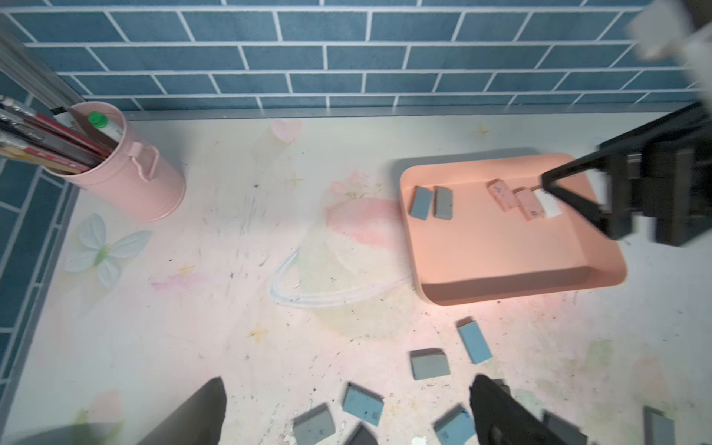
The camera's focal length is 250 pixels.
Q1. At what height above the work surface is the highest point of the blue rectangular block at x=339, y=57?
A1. 3.0in

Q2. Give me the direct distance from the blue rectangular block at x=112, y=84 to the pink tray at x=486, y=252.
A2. 25.7in

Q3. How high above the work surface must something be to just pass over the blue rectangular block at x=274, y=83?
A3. 1.3in

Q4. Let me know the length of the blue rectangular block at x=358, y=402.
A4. 1.8in

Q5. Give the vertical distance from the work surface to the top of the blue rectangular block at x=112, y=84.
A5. 1.4in

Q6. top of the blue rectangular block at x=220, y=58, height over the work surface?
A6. 2.9in

